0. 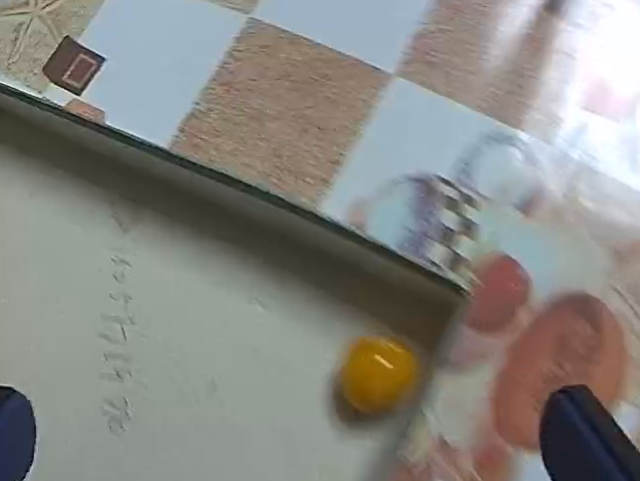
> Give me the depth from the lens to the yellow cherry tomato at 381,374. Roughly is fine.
Roughly 17 centimeters
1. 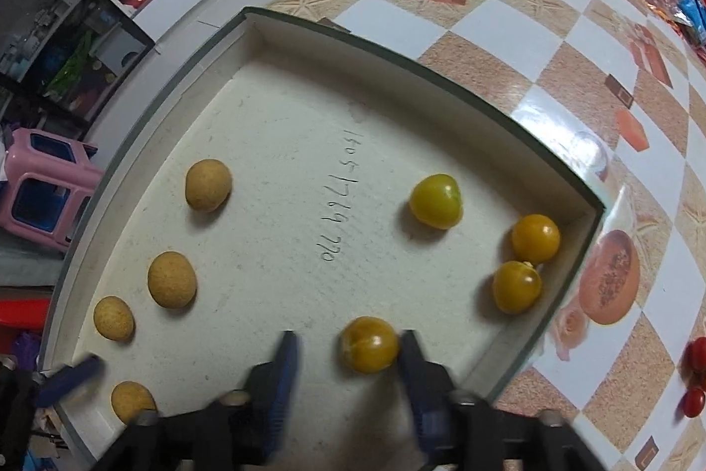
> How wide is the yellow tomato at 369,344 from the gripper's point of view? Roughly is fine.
Roughly 2 centimeters
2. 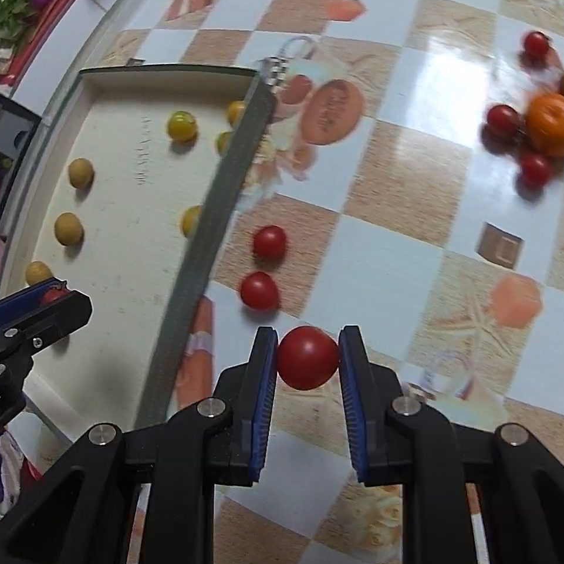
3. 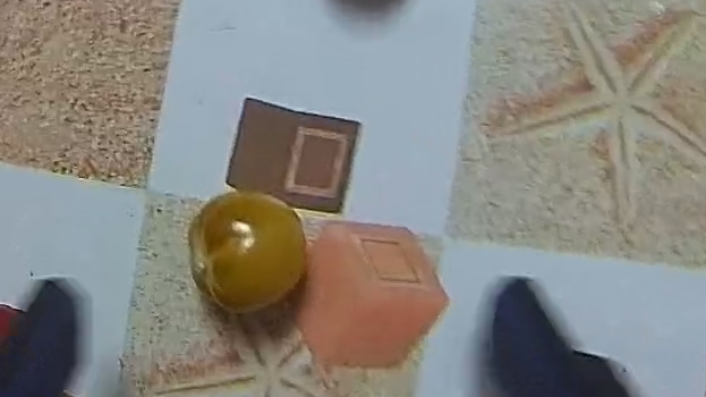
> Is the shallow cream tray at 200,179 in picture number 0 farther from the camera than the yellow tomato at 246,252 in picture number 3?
Yes
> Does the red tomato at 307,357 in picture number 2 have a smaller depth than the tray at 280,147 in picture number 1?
Yes
